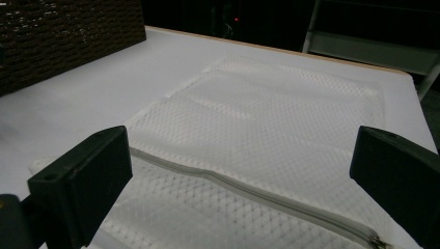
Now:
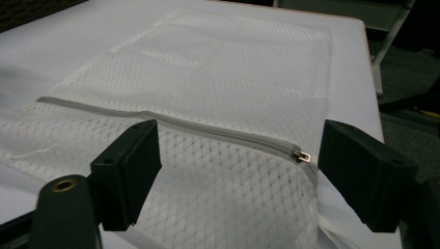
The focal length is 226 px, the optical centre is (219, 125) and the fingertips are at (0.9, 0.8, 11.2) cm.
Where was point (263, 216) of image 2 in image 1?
out of view
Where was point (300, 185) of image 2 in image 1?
out of view
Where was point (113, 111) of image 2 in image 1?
[174, 164]
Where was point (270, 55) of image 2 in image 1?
[320, 110]
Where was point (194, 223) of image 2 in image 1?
out of view
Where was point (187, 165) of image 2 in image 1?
[256, 239]
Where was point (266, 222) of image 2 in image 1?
out of view
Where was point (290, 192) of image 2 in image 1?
out of view
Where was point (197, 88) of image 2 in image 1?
[253, 145]
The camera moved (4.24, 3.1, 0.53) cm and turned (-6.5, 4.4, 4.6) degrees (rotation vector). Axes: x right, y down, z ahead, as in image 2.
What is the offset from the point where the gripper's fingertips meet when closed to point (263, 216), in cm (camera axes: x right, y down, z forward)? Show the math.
In image 1: out of view, so can't triangulate
Estimated depth ≈ 13.5 cm
Right of the camera = (x - centre x) * depth / focal length = (263 - 219) * 13.5 / 226 = 2.6 cm
Down from the camera = (y - centre y) * depth / focal length = (216 - 125) * 13.5 / 226 = 5.4 cm
From the fingertips = (right, down, depth) - fingertips = (2.6, 5.4, 13.5) - (0.9, 0.8, 11.2) = (1.7, 4.6, 2.3) cm
Between the fingers? no
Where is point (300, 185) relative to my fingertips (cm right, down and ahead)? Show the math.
In image 1: out of view, so can't triangulate
Estimated depth ≈ 14.0 cm
Right of the camera = (x - centre x) * depth / focal length = (300 - 219) * 14.0 / 226 = 5.0 cm
Down from the camera = (y - centre y) * depth / focal length = (185 - 125) * 14.0 / 226 = 3.7 cm
From the fingertips = (right, down, depth) - fingertips = (5.0, 3.7, 14.0) - (0.9, 0.8, 11.2) = (4.1, 2.9, 2.8) cm
Between the fingers? no
